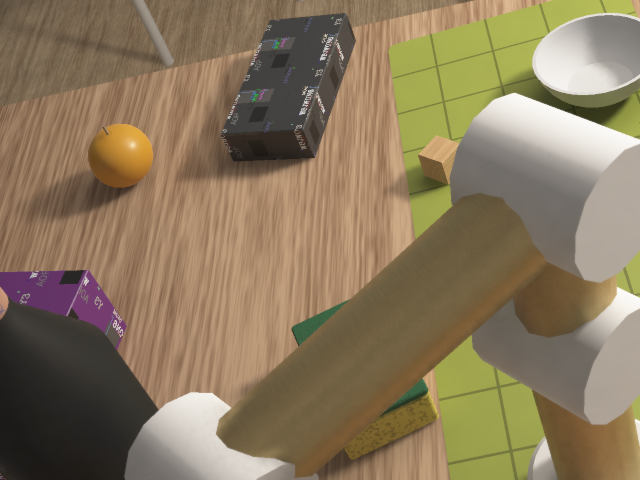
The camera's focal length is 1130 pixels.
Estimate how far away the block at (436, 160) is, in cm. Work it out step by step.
Physical size: about 3.5 cm
Edges: (431, 177), (444, 138)
Apparent size = sqrt((444 - 431)^2 + (177 - 138)^2) = 41 px
Distance = focal length * physical size / apparent size = 1130 * 3.5 / 41 = 96.5 cm
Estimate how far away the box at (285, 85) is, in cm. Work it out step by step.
Physical size: about 9.1 cm
Edges: (247, 72), (333, 102)
Apparent size = sqrt((333 - 247)^2 + (102 - 72)^2) = 91 px
Distance = focal length * physical size / apparent size = 1130 * 9.1 / 91 = 113.0 cm
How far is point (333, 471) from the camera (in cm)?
79.9
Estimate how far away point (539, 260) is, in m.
0.523
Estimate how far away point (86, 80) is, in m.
2.963
